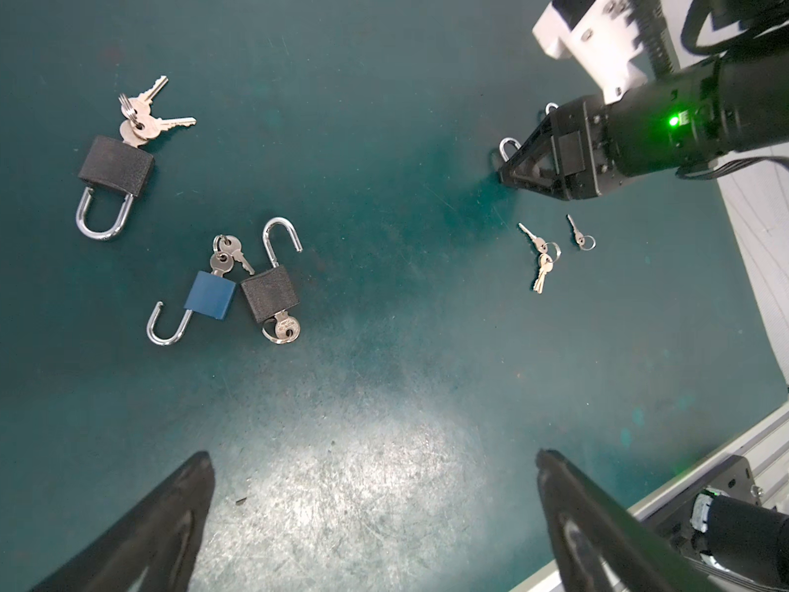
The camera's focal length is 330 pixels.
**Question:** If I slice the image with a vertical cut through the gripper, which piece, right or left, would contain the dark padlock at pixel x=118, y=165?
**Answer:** left

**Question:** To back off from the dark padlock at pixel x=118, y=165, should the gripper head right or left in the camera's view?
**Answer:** right

